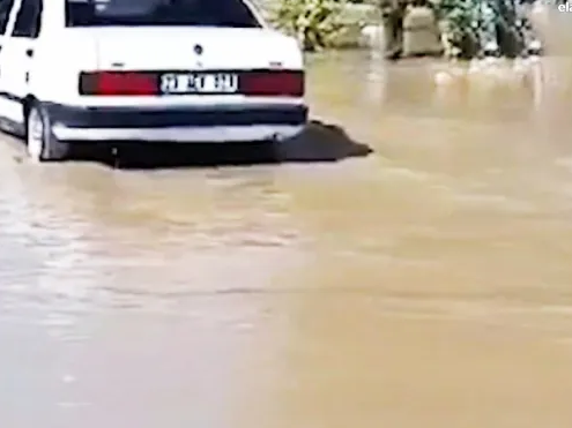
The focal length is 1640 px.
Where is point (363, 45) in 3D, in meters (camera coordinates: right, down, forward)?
(1.14, -2.49, 24.28)

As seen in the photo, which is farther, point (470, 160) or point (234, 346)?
point (470, 160)

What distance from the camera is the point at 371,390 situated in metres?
6.04

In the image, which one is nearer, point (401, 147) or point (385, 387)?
point (385, 387)

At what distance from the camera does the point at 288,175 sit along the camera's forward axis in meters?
11.2

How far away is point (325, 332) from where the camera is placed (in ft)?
22.5

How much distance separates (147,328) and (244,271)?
1211 mm

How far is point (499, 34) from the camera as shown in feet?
72.2

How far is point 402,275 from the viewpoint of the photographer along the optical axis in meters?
7.99

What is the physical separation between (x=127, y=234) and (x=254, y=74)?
2.40 metres

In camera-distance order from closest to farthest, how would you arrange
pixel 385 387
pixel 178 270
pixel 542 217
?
pixel 385 387
pixel 178 270
pixel 542 217

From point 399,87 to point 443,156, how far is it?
20.7ft

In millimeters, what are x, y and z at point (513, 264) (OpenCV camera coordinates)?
(1135, 254, 8209)

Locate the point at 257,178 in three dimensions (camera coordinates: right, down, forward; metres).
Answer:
(-0.19, -0.24, 11.06)

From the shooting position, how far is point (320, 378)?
243 inches

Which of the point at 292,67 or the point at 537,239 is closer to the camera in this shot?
the point at 537,239

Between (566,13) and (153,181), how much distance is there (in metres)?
25.4

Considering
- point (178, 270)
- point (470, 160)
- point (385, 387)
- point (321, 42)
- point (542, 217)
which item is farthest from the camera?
point (321, 42)

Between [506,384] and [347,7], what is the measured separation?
1815 centimetres

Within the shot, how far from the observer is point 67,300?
741 centimetres

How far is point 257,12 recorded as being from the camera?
11.8 metres

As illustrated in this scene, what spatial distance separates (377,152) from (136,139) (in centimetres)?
217

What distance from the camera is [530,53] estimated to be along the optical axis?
2236 cm
